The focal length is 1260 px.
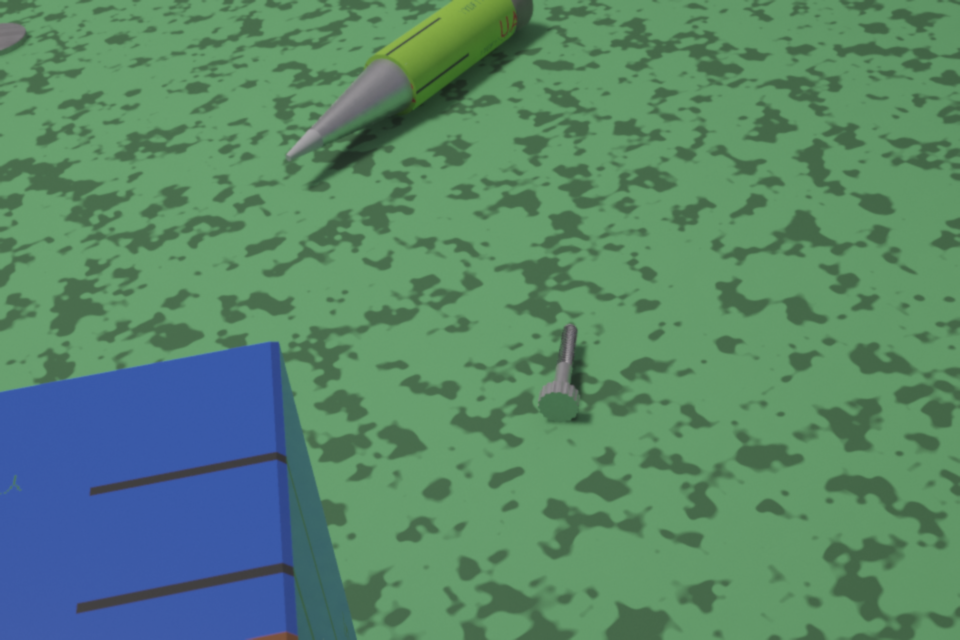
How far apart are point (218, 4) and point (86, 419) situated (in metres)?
0.284

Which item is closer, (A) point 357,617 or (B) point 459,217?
(A) point 357,617

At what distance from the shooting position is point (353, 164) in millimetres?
301

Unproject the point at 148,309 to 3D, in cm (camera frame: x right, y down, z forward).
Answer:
(-6.9, -0.2, 26.3)

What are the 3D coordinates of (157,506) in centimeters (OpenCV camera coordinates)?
(-3.0, 1.7, 11.5)

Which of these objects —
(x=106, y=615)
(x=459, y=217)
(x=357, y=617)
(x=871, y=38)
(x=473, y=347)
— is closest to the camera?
(x=106, y=615)

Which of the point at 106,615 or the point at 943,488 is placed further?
the point at 943,488

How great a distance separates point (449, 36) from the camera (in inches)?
12.53

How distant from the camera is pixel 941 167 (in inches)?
10.74

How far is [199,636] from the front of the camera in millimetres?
103

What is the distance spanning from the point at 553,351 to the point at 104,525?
5.24 inches

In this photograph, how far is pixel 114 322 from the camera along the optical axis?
26.0 cm

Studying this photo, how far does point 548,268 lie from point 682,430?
0.055m

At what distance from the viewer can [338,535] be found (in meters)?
0.206

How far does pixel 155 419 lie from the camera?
125mm

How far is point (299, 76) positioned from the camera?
34.1 centimetres
